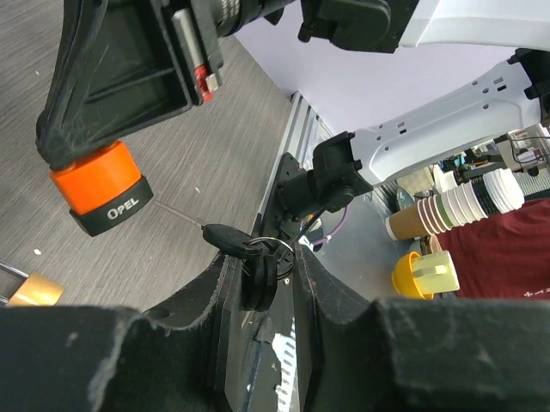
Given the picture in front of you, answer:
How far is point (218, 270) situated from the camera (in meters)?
0.106

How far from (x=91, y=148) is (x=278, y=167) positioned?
0.412 meters

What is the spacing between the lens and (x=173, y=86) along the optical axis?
0.184 m

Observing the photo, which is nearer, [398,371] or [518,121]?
[398,371]

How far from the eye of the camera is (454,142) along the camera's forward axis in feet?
1.269

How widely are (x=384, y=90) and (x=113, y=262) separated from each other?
0.627 metres

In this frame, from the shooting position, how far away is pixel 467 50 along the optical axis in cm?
61.9

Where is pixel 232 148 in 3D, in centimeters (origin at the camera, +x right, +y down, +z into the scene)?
(-6.4, -8.7, 49.6)

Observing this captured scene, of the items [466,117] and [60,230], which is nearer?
[60,230]

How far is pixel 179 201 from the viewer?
386 mm

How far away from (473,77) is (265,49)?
41.2 centimetres

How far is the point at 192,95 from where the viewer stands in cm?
18.8

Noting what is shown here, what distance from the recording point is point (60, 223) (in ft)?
0.923

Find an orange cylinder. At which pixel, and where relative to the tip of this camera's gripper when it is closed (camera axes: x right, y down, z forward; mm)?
(99, 184), offset (-92, -31, 32)

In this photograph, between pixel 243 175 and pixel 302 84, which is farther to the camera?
pixel 302 84

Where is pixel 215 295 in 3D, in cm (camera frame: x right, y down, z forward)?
(-1.5, 2.2, 8.6)

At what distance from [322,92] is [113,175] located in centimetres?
62.9

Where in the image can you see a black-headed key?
[225, 236]

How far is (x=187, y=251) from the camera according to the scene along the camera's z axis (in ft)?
1.215
